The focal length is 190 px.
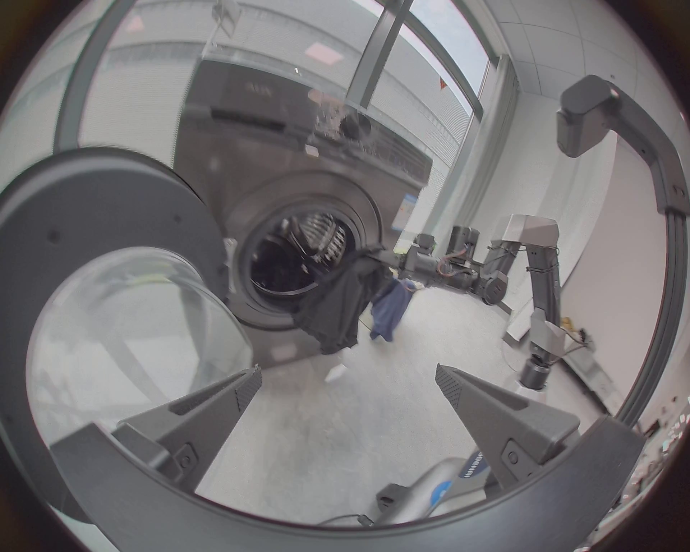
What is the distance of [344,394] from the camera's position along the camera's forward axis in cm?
65.1

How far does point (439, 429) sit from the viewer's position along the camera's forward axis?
1.956ft

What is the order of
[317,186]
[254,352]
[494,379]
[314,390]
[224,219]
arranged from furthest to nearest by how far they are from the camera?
1. [494,379]
2. [314,390]
3. [254,352]
4. [317,186]
5. [224,219]

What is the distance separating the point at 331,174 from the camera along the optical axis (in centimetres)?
34.1

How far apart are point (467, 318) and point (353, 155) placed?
178.5 cm

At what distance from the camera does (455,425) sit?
2.036 ft

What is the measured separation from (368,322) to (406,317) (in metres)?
0.35

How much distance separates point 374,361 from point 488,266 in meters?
0.69

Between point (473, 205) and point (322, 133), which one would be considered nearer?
point (322, 133)

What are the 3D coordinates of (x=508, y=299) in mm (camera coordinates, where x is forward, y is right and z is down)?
(2003, 2209, 327)

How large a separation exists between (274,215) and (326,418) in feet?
2.14

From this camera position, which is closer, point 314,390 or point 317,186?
point 317,186

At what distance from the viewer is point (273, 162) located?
270 millimetres

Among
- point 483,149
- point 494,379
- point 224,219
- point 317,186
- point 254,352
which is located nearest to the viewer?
point 224,219

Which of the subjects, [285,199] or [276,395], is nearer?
[285,199]

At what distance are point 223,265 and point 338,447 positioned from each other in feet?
2.08

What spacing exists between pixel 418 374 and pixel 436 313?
0.72 meters

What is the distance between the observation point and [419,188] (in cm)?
48.0

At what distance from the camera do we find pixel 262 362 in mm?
577

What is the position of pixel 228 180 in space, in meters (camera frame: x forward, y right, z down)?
(0.249, -0.188, -0.154)

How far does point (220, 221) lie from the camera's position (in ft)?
0.92

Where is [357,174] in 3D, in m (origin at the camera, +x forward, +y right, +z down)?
(0.360, 0.025, -0.212)

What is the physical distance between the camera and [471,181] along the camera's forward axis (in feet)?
5.08
